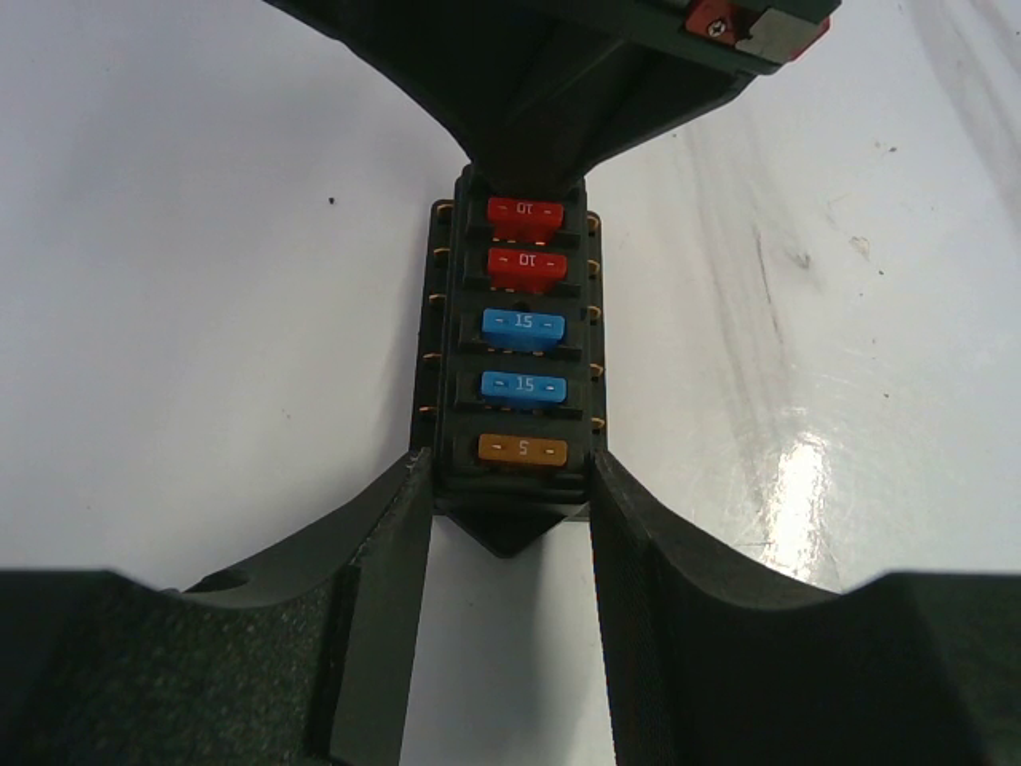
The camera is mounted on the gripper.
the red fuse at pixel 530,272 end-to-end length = 1.9 cm.
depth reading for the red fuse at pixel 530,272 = 15.1 cm.
